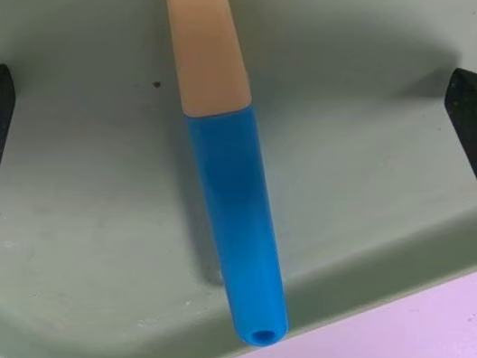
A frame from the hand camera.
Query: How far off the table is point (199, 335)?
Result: around 0.0 centimeters
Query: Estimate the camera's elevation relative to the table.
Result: around 10.0 centimeters
